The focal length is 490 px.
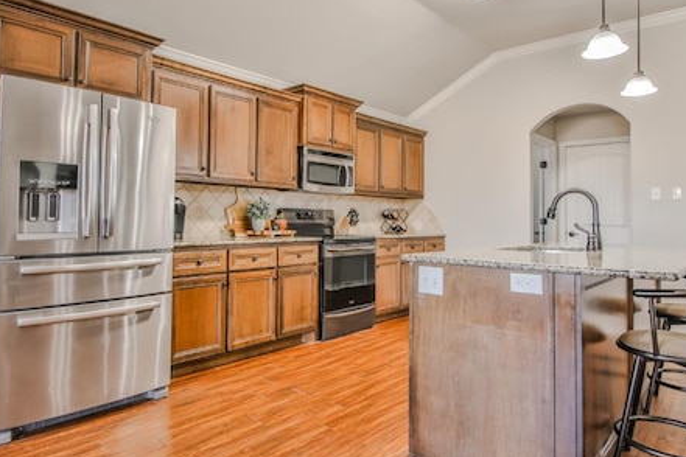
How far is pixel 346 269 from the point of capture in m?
4.55

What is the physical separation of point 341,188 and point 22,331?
3.14m

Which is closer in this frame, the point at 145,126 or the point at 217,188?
the point at 145,126

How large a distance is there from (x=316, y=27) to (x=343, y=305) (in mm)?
2464

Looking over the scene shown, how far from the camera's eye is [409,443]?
90.4 inches

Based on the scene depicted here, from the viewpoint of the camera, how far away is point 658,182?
4559 mm

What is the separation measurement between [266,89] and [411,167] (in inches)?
92.6

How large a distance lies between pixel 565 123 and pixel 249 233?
4300mm

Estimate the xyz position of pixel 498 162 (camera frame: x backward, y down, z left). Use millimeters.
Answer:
(-5540, -755, -1751)

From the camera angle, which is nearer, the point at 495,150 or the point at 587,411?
the point at 587,411

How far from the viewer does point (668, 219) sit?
14.8 ft

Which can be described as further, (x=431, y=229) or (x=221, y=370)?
(x=431, y=229)

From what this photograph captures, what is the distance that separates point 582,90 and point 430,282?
379 centimetres

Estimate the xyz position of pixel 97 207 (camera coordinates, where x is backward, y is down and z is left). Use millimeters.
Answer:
(-2642, -118, 1336)

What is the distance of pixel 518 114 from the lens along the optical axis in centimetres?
537

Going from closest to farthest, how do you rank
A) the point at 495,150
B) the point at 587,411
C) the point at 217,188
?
the point at 587,411
the point at 217,188
the point at 495,150

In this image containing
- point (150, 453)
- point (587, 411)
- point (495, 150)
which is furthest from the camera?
point (495, 150)

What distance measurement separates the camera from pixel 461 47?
5155 mm

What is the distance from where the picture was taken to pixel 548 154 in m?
6.01

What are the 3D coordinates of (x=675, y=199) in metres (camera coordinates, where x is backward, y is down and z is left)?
(-4.48, -0.27, -3.00)

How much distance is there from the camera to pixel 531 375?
6.33ft

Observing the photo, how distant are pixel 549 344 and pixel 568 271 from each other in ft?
0.97

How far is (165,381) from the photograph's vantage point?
3.01 metres
